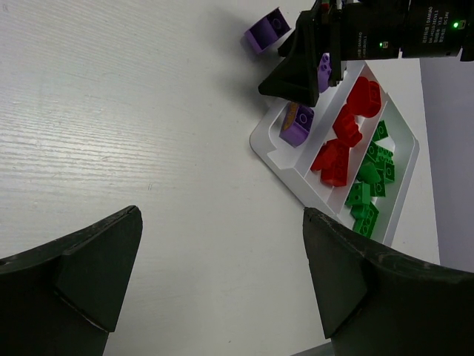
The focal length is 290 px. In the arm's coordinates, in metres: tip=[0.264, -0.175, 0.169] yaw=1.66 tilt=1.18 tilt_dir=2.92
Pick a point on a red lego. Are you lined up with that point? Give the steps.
Red lego: pixel (346, 129)
Where the gripper would land if lowered straight down: (128, 223)
Gap right in the image: about 0.307 m
Gap up in the image: about 0.152 m
Image right, in the arm's axes = (cos(yaw), sin(yaw)) = (cos(1.66), sin(1.66)) = (-0.089, 0.996)
Image up, in the arm's axes = (-sin(yaw), cos(yaw)) = (-0.996, -0.089)
Move = gap right * image right + gap up * image up = 0.307 * (-0.089, 0.996) + 0.152 * (-0.996, -0.089) = (-0.179, 0.292) m
New position = tip + move = (0.264, -0.175) + (-0.179, 0.292) = (0.085, 0.117) m
Length of the move = sqrt((-0.179)^2 + 0.292^2) = 0.342 m
Lined up (within 0.02 m)? 0.342 >= 0.02, so no
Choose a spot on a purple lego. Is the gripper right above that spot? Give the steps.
Purple lego: pixel (272, 27)
Where the gripper would land if lowered straight down: (128, 223)
Gap right in the image: about 0.138 m
Gap up in the image: about 0.240 m
Image right, in the arm's axes = (cos(yaw), sin(yaw)) = (cos(1.66), sin(1.66)) = (-0.089, 0.996)
Image up, in the arm's axes = (-sin(yaw), cos(yaw)) = (-0.996, -0.089)
Move = gap right * image right + gap up * image up = 0.138 * (-0.089, 0.996) + 0.240 * (-0.996, -0.089) = (-0.251, 0.116) m
New position = tip + move = (0.264, -0.175) + (-0.251, 0.116) = (0.013, -0.059) m
Length of the move = sqrt((-0.251)^2 + 0.116^2) = 0.277 m
Lined up (within 0.02 m)? 0.277 >= 0.02, so no
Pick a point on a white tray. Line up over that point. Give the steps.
White tray: pixel (284, 166)
Where the gripper would land if lowered straight down: (128, 223)
Gap right in the image: about 0.195 m
Gap up in the image: about 0.082 m
Image right, in the arm's axes = (cos(yaw), sin(yaw)) = (cos(1.66), sin(1.66)) = (-0.089, 0.996)
Image up, in the arm's axes = (-sin(yaw), cos(yaw)) = (-0.996, -0.089)
Move = gap right * image right + gap up * image up = 0.195 * (-0.089, 0.996) + 0.082 * (-0.996, -0.089) = (-0.099, 0.187) m
New position = tip + move = (0.264, -0.175) + (-0.099, 0.187) = (0.165, 0.012) m
Length of the move = sqrt((-0.099)^2 + 0.187^2) = 0.212 m
Already lined up (within 0.02 m)? 0.212 >= 0.02, so no
